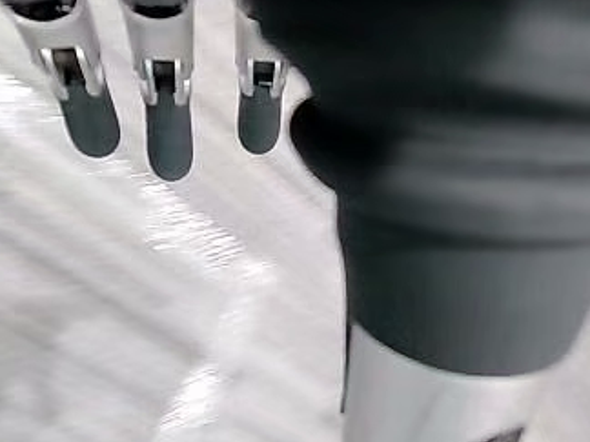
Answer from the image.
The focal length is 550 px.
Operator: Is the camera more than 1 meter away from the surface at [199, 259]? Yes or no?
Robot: No.
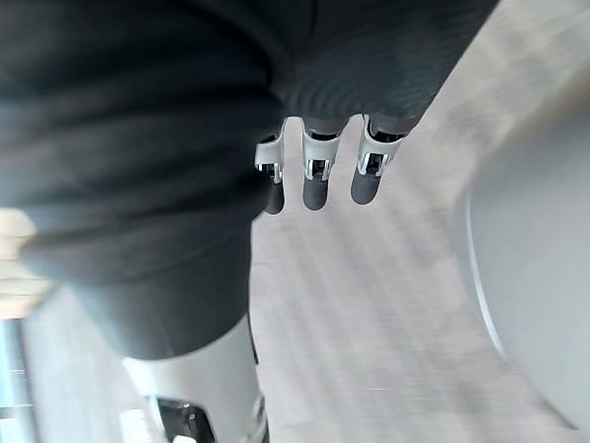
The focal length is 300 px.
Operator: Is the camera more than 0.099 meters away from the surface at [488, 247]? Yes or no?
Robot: Yes.
